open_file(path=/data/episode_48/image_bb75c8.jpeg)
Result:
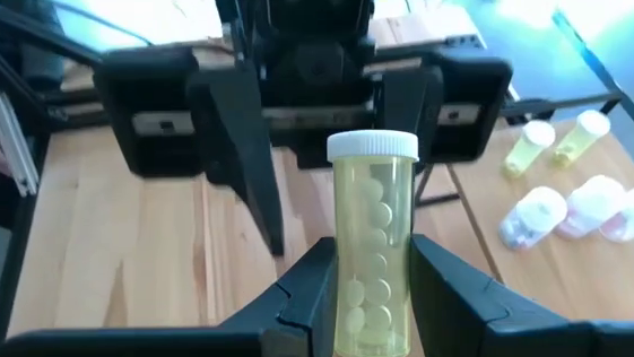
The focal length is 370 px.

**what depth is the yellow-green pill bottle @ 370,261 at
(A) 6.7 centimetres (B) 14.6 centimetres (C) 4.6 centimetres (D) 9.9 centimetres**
D

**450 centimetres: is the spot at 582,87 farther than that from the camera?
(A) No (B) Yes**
A

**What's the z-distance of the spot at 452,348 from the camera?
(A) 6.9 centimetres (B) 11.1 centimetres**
A

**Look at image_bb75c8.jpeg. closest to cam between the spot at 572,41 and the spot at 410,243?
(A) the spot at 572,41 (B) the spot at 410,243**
B

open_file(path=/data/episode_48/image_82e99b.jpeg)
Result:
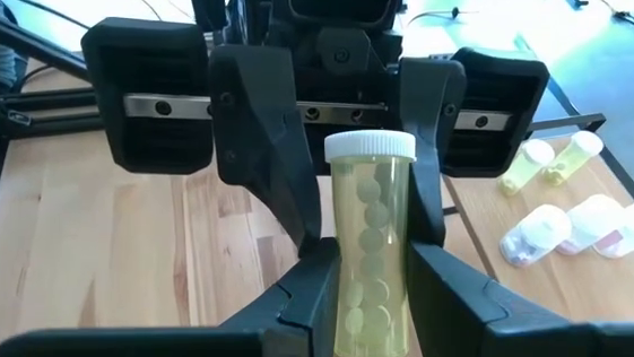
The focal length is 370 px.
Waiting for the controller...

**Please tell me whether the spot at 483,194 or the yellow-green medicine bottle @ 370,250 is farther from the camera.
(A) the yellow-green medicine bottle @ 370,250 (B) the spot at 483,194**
B

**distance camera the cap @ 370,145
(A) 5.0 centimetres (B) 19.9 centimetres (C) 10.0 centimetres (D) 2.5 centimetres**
C

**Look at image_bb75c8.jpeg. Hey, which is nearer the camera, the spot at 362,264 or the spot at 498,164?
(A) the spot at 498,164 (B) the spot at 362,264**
B

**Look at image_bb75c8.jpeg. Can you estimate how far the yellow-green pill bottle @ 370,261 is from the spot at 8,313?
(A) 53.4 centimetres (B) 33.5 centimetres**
A

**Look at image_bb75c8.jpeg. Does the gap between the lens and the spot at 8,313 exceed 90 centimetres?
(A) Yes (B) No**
B

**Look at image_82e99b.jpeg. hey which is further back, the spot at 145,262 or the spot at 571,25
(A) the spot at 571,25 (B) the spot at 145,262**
A

